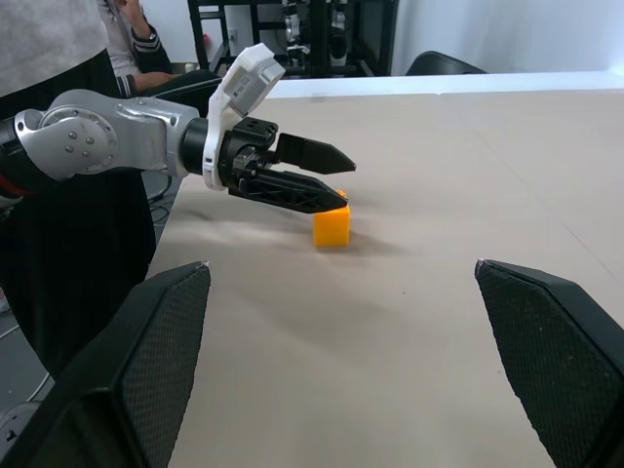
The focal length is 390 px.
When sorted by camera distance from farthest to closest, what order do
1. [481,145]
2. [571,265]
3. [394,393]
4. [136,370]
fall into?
[481,145] > [571,265] > [394,393] > [136,370]

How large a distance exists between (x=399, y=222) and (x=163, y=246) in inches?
8.62

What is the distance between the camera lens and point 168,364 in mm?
72

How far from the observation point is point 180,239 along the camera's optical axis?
1.171 ft

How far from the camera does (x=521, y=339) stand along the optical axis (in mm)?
81

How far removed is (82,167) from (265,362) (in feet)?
0.657

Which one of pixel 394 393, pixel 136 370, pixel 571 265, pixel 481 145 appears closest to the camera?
pixel 136 370

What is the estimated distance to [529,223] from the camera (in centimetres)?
35.9

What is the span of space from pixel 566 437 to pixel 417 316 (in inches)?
8.29

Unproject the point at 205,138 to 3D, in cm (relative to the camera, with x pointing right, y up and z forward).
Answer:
(-7.8, 7.2, 29.2)

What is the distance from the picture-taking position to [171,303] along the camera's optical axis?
3.00 inches

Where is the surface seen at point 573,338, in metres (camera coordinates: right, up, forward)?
(0.046, -0.018, 0.066)

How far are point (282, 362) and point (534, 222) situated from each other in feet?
0.898

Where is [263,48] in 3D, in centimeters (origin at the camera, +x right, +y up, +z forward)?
(-3.2, 13.8, 28.2)

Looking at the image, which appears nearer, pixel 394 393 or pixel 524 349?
pixel 524 349

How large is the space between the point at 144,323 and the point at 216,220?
12.45 inches

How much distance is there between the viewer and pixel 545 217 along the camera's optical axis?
1.204 ft

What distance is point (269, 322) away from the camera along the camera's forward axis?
0.913ft

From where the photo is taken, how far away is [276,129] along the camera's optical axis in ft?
1.005

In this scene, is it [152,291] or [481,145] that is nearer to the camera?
[152,291]

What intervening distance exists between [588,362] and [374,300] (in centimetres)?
22.8

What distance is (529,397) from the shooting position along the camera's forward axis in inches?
3.07

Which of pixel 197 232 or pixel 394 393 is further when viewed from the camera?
pixel 197 232
